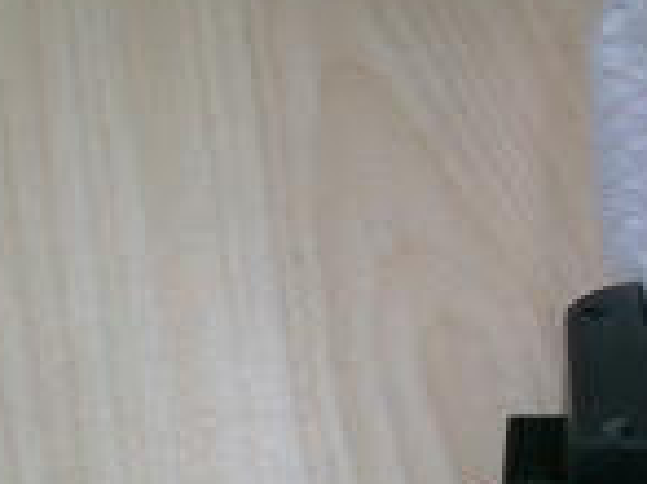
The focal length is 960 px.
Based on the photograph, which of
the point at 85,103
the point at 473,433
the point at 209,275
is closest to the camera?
the point at 473,433

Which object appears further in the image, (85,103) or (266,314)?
(85,103)

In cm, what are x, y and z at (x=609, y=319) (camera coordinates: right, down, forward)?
(2.8, 0.8, 9.1)

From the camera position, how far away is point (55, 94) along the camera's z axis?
181 mm

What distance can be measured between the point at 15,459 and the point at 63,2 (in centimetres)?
8.7

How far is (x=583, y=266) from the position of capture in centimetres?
12.6

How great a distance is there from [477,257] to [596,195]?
21 mm

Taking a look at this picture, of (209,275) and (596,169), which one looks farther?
(209,275)

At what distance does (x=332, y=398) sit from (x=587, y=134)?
0.176 ft

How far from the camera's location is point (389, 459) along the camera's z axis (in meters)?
0.128

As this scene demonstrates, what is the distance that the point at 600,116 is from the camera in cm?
12.6

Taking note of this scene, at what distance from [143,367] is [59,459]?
1.7cm

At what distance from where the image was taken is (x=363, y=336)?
138mm

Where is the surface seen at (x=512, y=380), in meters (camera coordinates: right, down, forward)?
(0.026, 0.019, 0.127)

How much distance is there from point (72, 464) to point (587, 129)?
88mm

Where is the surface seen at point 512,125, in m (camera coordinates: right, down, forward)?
(0.029, -0.018, 0.147)

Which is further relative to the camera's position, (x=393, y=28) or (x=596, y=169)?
(x=393, y=28)

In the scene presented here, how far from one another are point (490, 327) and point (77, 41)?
97mm

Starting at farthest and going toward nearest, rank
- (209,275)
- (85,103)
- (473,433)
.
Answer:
(85,103) > (209,275) > (473,433)

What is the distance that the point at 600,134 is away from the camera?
0.126m

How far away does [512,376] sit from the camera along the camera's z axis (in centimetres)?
12.8

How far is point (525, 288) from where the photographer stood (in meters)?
0.133

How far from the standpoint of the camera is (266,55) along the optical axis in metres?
0.171
